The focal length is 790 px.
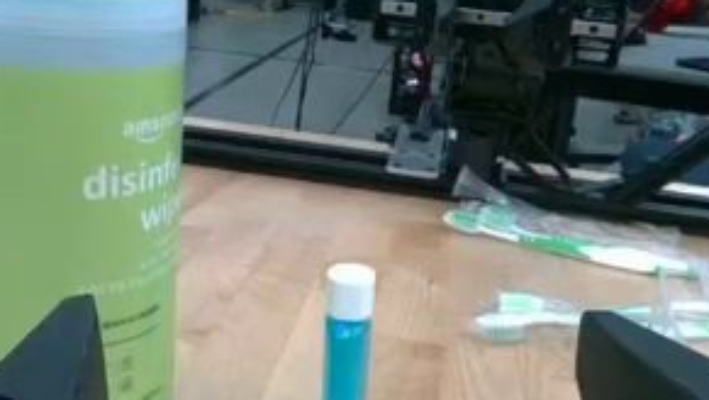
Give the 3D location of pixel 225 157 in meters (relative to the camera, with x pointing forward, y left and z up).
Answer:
(0.785, 0.129, 0.042)

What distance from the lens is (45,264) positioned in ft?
0.994

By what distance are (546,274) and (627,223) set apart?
167mm

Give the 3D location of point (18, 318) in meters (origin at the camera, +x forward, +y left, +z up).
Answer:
(0.310, 0.133, -0.047)

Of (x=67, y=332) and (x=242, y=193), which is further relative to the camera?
(x=242, y=193)

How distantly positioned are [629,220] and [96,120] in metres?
0.580

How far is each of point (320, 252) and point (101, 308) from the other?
306mm

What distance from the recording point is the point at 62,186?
293mm

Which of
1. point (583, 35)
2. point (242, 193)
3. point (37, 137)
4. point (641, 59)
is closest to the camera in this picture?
point (37, 137)

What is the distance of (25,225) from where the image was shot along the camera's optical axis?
0.295m

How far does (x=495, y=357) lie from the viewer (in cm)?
48.8

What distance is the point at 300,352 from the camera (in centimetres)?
46.7

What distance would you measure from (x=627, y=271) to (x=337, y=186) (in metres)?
0.279

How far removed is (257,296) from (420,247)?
0.164m

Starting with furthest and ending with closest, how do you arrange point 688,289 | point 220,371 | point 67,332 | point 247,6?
point 247,6 > point 688,289 > point 220,371 > point 67,332

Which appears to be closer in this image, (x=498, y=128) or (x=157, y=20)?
(x=157, y=20)

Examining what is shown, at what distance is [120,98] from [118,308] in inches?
3.48

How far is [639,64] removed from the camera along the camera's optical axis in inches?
52.13

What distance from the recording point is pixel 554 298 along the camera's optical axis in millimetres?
574

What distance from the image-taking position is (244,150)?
0.794m

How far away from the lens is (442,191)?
2.491 ft

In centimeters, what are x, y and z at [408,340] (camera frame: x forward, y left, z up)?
(49.7, -3.3, -8.8)

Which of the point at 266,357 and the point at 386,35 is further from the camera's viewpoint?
the point at 386,35
